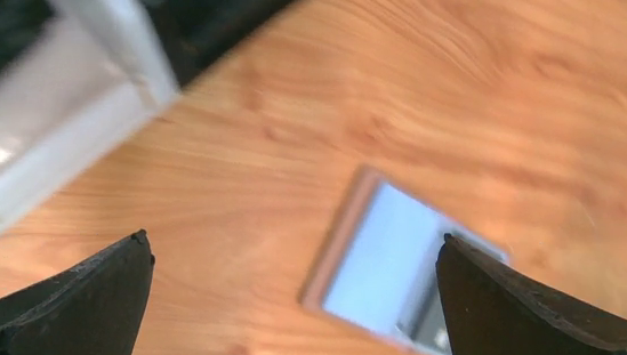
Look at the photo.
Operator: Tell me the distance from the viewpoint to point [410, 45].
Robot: About 349 mm.
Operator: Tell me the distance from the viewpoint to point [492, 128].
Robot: About 386 mm.
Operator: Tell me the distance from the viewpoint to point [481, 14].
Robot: About 373 mm.
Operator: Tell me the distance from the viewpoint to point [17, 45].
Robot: About 238 mm.
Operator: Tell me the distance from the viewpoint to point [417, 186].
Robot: About 360 mm.
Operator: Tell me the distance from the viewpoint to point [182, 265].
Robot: About 293 mm.
